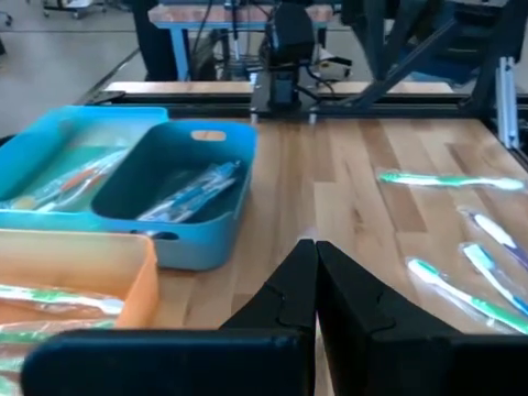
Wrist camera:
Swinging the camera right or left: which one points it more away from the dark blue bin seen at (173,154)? Right.
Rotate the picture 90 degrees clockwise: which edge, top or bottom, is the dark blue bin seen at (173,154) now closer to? Top.
